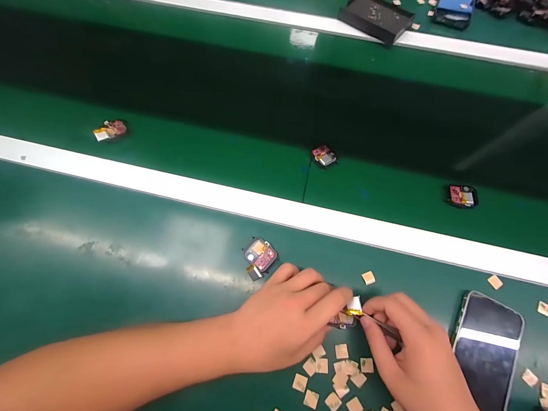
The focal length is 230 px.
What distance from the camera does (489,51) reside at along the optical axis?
50.2cm

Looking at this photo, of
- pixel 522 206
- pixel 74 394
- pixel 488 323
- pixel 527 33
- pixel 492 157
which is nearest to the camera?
pixel 74 394

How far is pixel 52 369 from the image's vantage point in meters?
0.230

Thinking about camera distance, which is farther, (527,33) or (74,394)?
(527,33)

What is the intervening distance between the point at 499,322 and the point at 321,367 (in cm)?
24.1

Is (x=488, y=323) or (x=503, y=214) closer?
(x=488, y=323)

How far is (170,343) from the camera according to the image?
0.258 metres

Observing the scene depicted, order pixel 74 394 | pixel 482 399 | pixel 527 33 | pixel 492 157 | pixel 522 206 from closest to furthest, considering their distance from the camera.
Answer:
pixel 74 394 → pixel 482 399 → pixel 522 206 → pixel 527 33 → pixel 492 157

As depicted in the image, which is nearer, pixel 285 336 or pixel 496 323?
pixel 285 336

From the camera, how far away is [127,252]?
33.2 cm

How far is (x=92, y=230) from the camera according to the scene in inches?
21.23

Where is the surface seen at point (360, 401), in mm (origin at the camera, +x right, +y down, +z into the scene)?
(105, 238, 280)

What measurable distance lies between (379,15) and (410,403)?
0.666 metres

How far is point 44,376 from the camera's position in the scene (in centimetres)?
22.5

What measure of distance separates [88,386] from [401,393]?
1.032ft

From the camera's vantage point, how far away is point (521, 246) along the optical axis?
17.27 inches

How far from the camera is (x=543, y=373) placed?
0.954 ft

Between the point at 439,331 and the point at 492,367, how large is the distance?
0.430ft

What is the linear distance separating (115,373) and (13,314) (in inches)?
26.72

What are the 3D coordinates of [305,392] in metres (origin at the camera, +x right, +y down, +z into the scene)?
(0.039, 0.229, 0.282)

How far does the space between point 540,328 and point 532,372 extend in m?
0.060

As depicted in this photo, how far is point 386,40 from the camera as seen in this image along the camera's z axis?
482 mm

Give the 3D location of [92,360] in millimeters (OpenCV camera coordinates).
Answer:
(-192, 163, 243)
